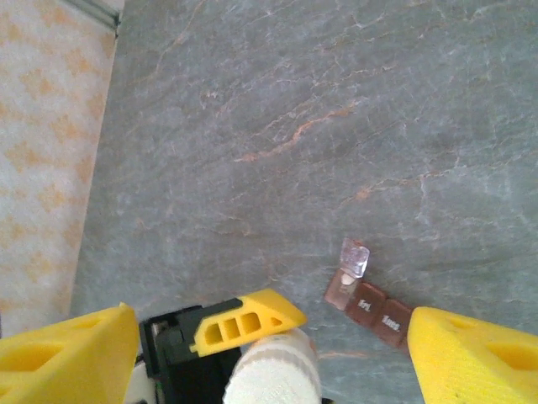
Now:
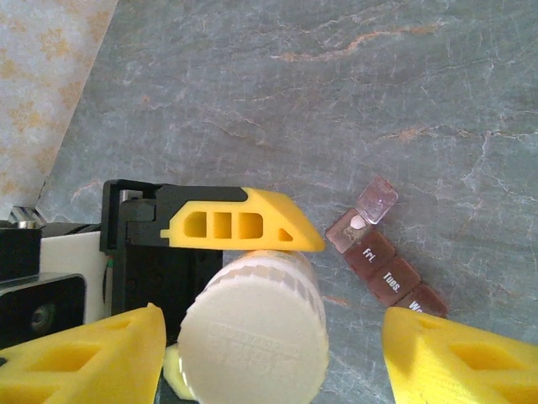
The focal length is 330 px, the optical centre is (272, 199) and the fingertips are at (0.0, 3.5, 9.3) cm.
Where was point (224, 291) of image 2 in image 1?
[243, 378]
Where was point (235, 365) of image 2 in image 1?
out of view
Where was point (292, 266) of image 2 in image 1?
[286, 343]
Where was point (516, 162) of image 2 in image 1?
[451, 194]
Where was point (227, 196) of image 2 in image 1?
[228, 307]
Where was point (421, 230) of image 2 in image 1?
[400, 269]
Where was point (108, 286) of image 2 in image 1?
[161, 403]
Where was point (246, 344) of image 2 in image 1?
out of view
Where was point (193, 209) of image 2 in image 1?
[208, 323]
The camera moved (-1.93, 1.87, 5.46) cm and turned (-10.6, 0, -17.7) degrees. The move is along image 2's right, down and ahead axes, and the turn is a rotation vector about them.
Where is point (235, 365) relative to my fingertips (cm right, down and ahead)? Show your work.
Match in image 1: out of view, so can't triangulate
Depth ≈ 8.6 cm
Right of the camera = (x - centre x) × depth / focal length = (235 - 272) × 8.6 / 330 = -1.0 cm
Down from the camera = (y - centre y) × depth / focal length = (365 - 199) × 8.6 / 330 = 4.3 cm
From the fingertips = (right, down, depth) - fingertips = (-1.0, 4.3, 8.6) - (0.0, 3.5, 9.3) = (-1.0, 0.8, -0.7) cm
Between the fingers? yes
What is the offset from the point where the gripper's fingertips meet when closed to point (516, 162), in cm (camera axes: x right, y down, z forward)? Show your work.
Match in image 1: (451, 194)
Lens distortion: small
Corrected for the turn = (451, 194) rotated by (10.6, 0, 17.7) degrees = (454, 189)
Shift in x = 454 - 516 = -62 px
Pixels from centre = 454 - 272 = 182 px
Depth = (focal length × move right - pixels from centre × move ahead) / shift = (330 × (-1.93) - 182 × 5.46) / (-62) = (-636.9 - 993.72) / (-62) = -1630.62 / (-62) = 26.3 cm
Right of the camera ≈ 19.7 cm
Down from the camera ≈ -2.9 cm
From the fingertips = (right, down, depth) - fingertips = (19.7, -2.9, 26.3) - (0.0, 3.5, 9.3) = (19.7, -6.4, 17.0) cm
Between the fingers? no
